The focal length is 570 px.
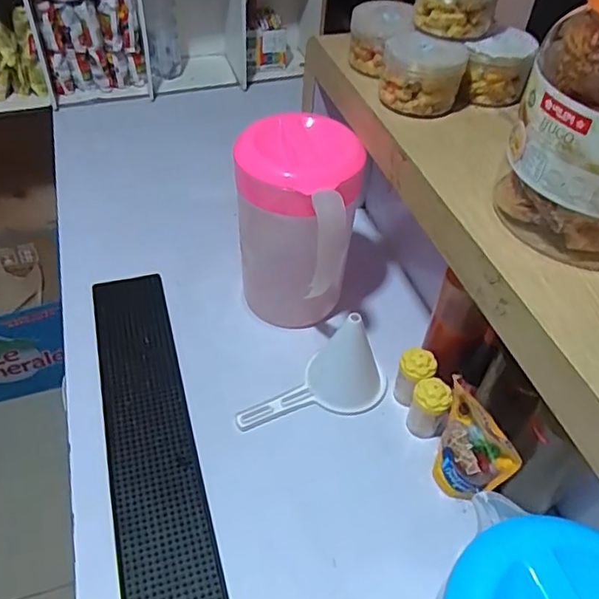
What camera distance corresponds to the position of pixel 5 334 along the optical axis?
138.5 centimetres

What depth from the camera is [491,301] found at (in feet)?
1.60

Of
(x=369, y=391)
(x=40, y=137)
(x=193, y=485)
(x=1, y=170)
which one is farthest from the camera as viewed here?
(x=1, y=170)

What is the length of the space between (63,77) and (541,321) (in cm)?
106.3

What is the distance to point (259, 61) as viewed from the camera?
1.30 meters

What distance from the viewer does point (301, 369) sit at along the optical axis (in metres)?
0.74

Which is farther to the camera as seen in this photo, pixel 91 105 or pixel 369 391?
pixel 91 105

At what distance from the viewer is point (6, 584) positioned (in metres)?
1.38

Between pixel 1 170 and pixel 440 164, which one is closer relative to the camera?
pixel 440 164

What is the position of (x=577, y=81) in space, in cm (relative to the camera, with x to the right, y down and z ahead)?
(21.5, -16.8, 44.0)

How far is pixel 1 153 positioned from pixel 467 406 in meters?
1.13

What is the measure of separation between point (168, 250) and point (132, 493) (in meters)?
0.51

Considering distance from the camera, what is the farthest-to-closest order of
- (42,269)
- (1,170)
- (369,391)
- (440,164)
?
(42,269) > (1,170) > (369,391) > (440,164)

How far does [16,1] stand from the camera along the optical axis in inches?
38.84

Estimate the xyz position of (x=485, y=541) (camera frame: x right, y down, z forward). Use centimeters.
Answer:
(11.8, 15.4, 36.9)

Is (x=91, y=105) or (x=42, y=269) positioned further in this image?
(x=42, y=269)

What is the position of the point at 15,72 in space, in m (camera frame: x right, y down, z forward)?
(-0.558, -0.446, 1.102)

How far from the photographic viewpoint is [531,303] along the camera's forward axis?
44.7 centimetres

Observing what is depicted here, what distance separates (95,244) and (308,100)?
1.627 ft

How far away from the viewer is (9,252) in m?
1.53

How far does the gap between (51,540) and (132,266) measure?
0.83 meters

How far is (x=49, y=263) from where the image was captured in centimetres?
156.6

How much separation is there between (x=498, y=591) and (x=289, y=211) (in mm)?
424
